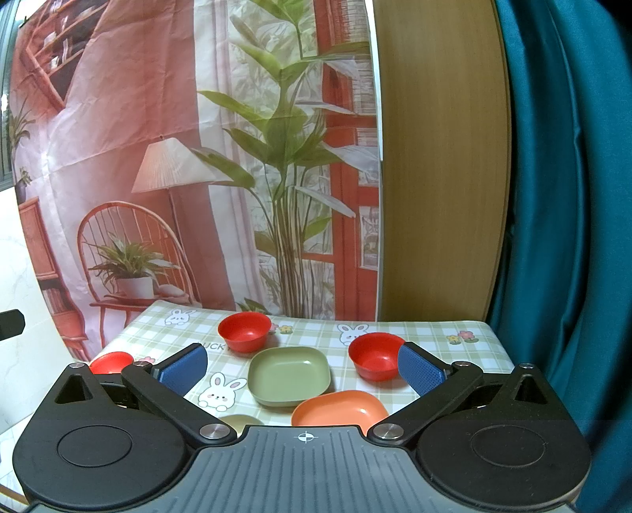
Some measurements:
quick check: the point at (253, 329) or the point at (243, 304) closer to cam?
Answer: In the depth comparison of the point at (253, 329) and the point at (243, 304), the closer one is the point at (253, 329).
Is the point at (298, 413) nearer to the camera than the point at (96, 76), or the other way round?
Answer: When the point at (96, 76) and the point at (298, 413) are compared by distance to the camera, the closer is the point at (298, 413).
Distance of the orange plate seen at (339, 408) from the lens?
Answer: By my estimate, the orange plate seen at (339, 408) is 17.9 inches from the camera.
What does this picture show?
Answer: A robot gripper faces a table with a checked, rabbit-patterned cloth holding red bowls and green and orange plates, in front of a printed backdrop and a teal curtain.
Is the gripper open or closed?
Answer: Open
How far does the green square plate seen at (288, 375) lie from the point of view of this shot?
Answer: The estimated depth of the green square plate seen at (288, 375) from the camera is 21.7 inches.
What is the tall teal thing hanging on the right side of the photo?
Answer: A curtain
